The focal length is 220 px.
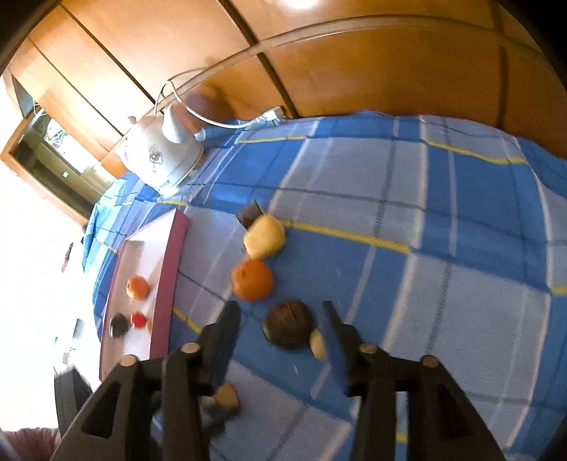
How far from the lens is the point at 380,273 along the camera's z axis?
0.586ft

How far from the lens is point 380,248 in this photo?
0.620 ft

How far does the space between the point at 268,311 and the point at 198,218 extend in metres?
0.208

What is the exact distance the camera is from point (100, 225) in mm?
721

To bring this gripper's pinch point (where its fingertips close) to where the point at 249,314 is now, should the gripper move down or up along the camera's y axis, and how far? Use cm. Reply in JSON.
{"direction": "down", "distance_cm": 3.3}

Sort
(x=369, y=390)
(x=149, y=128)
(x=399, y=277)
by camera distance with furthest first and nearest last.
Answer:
(x=149, y=128)
(x=399, y=277)
(x=369, y=390)

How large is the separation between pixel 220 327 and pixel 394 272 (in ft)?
0.504

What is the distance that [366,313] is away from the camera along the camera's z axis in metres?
0.169

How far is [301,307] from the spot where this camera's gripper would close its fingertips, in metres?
0.055

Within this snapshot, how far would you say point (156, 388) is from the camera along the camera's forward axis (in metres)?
0.060

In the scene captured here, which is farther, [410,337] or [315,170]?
[315,170]

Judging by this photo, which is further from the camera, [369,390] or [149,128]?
[149,128]

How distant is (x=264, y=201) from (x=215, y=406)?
243 mm

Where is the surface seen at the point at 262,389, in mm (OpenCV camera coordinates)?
(-16, 132, 171)

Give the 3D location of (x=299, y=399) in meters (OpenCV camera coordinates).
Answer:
(0.018, 0.131, 0.155)

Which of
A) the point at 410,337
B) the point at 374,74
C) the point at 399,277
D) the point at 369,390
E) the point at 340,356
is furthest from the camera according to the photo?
the point at 374,74

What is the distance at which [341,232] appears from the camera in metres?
0.215

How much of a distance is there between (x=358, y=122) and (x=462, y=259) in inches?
9.55

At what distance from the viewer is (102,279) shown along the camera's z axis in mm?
394

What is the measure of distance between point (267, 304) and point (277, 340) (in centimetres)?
4.7

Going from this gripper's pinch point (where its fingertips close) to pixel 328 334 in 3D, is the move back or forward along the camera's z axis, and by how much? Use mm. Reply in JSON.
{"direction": "back", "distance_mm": 35}

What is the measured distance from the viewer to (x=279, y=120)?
37.8cm

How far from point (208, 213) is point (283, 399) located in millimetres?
274

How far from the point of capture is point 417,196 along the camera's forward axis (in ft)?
0.628

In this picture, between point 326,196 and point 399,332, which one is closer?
point 399,332

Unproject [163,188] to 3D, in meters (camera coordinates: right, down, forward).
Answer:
(-0.250, -0.128, 0.412)

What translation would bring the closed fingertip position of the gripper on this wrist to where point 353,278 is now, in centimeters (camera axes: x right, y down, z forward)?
(6.7, -0.8, 5.9)
